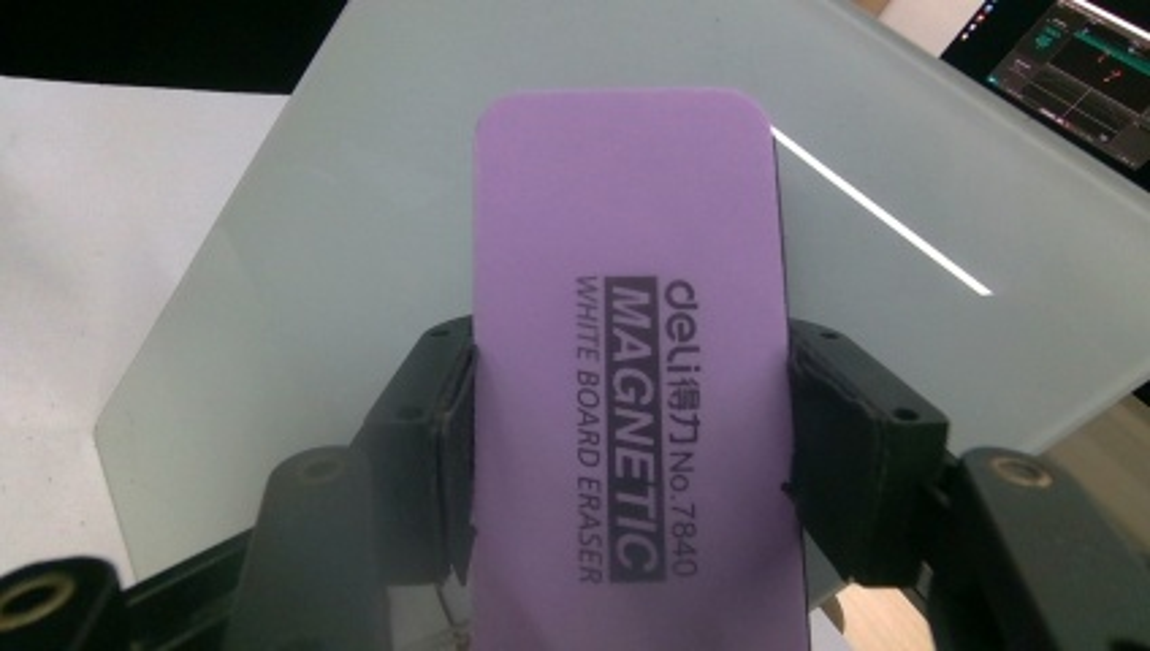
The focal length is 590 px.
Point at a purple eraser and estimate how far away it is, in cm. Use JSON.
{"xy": [636, 554], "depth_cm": 8.6}
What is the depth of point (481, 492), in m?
0.089
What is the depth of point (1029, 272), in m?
0.105
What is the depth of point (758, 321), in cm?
8.9
